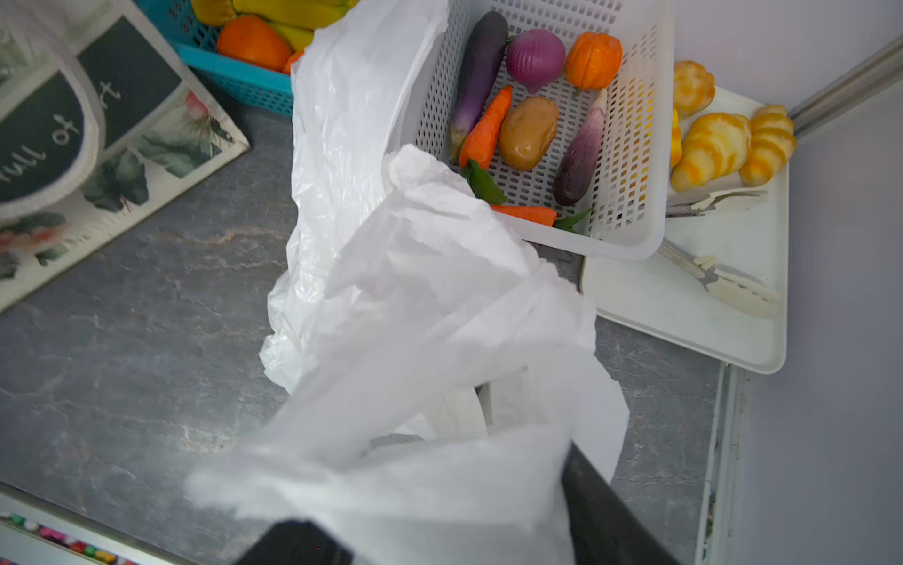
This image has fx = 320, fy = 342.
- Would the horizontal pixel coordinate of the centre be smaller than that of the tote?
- No.
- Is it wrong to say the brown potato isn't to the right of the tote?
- Yes.
